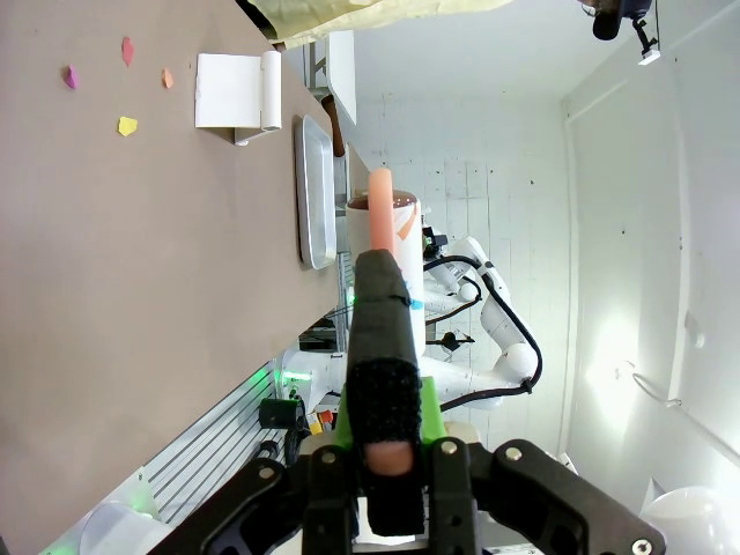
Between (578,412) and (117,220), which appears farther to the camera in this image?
(578,412)

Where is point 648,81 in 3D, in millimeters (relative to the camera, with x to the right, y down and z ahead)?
(1887, -1518, 2203)

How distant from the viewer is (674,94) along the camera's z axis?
193.2 centimetres

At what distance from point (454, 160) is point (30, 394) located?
4.369 m

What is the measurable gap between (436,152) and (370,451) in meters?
4.430

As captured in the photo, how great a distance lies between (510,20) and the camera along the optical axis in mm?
2589

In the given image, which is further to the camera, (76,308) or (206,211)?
(206,211)

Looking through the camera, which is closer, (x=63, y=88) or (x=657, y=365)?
(x=63, y=88)

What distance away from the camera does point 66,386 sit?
254mm

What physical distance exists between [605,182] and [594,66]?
1083mm

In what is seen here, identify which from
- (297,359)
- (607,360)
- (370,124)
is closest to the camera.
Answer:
(297,359)

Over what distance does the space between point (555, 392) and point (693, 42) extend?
3.696 meters

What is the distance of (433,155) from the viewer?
4204 millimetres

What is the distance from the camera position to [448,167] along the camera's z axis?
419.1cm

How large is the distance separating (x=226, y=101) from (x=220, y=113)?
19mm

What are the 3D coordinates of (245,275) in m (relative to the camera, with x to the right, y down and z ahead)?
(-0.205, -0.036, 0.625)

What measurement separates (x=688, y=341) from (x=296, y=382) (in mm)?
2325

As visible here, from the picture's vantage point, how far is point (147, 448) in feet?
1.165

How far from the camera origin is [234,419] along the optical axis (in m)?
0.859

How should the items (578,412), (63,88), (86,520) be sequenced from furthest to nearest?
(578,412) → (86,520) → (63,88)

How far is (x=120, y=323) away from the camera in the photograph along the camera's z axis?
330 mm

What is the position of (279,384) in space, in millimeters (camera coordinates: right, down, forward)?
(-270, 234, 1108)

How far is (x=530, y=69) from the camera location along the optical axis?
10.848ft
